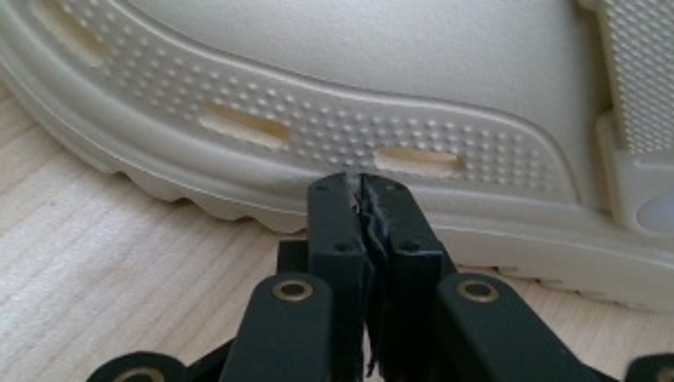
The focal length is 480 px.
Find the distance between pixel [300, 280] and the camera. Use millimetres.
72 millimetres
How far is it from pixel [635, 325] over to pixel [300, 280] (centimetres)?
13.4 centimetres
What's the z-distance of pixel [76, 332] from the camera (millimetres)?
101 millimetres
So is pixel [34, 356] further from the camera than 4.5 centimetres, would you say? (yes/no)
Yes
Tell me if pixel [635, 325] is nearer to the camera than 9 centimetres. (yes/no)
No
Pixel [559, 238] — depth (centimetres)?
11.6 centimetres
